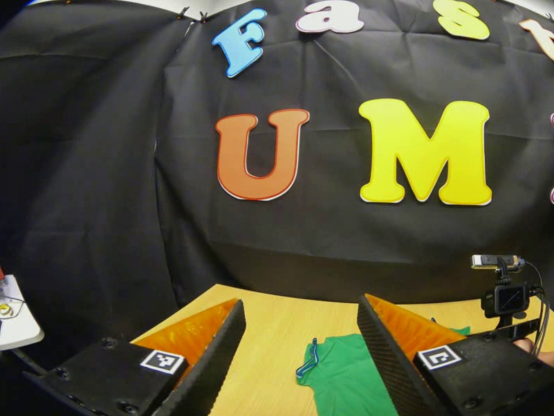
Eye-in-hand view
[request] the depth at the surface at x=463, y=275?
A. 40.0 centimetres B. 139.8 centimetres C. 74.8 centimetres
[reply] A
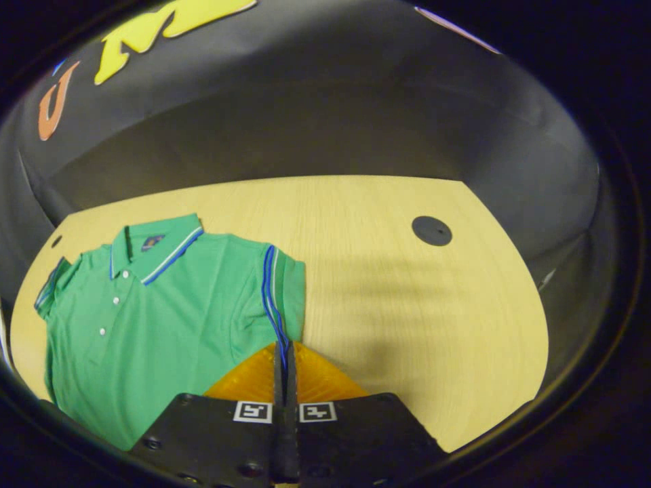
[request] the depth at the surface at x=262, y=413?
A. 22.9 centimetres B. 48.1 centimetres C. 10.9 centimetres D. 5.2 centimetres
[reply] D
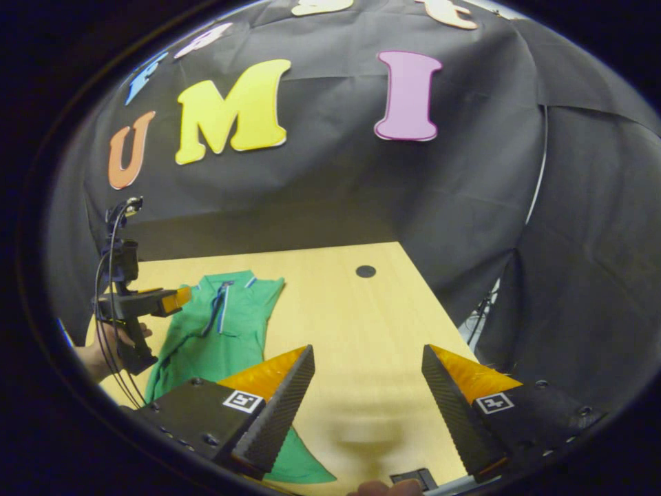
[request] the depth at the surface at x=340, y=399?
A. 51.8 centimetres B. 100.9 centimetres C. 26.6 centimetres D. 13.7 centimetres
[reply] C
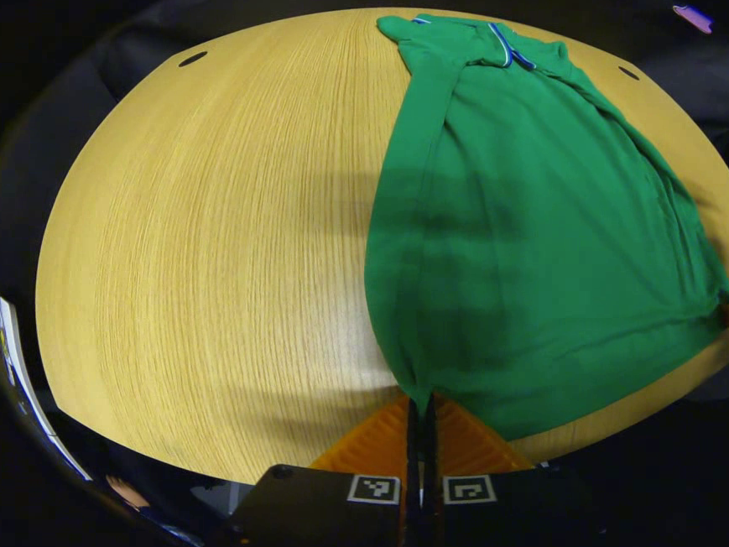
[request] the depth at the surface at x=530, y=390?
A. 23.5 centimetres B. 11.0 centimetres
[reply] B
